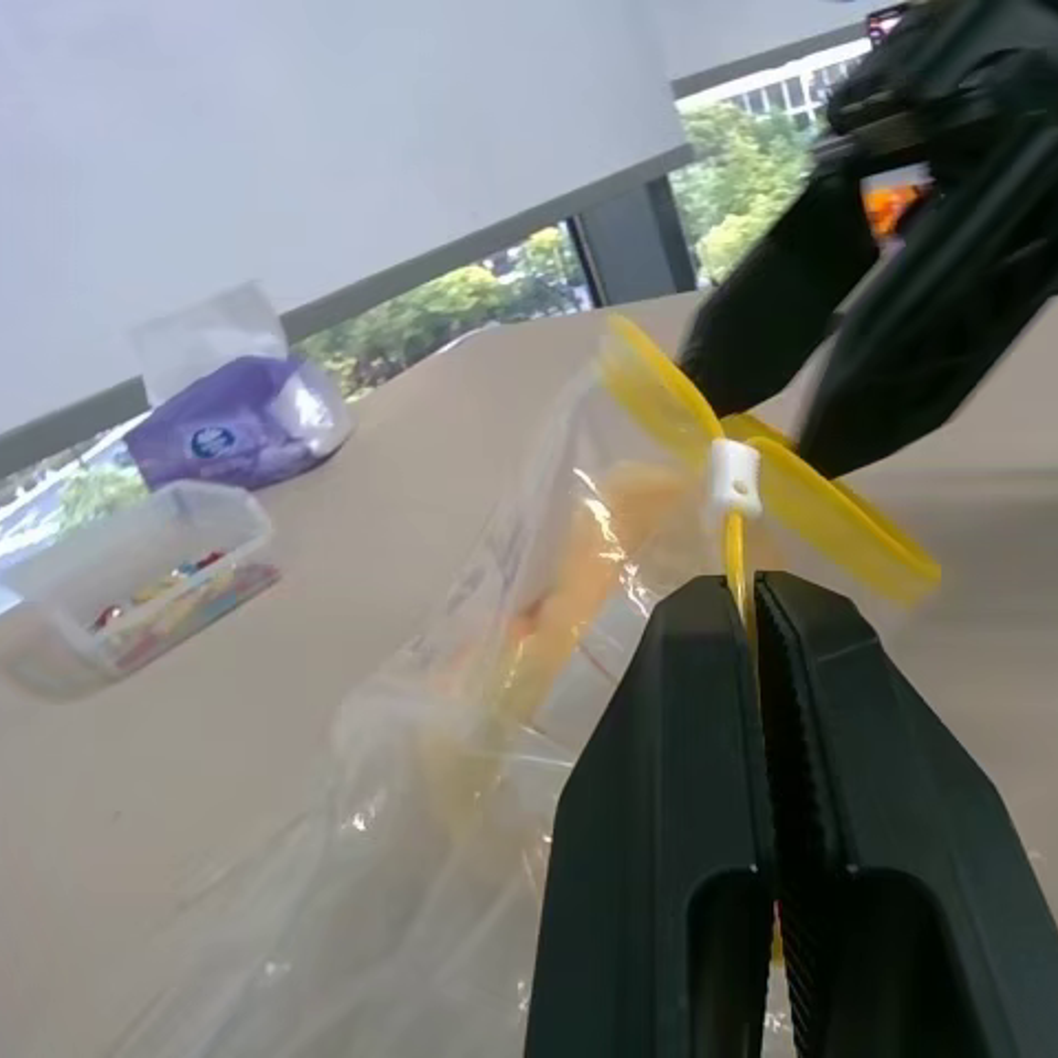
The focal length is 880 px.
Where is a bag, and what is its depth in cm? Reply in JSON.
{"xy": [245, 417], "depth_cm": 53.7}
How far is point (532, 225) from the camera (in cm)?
99.7
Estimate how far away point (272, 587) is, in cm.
40.7
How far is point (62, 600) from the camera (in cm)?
41.8
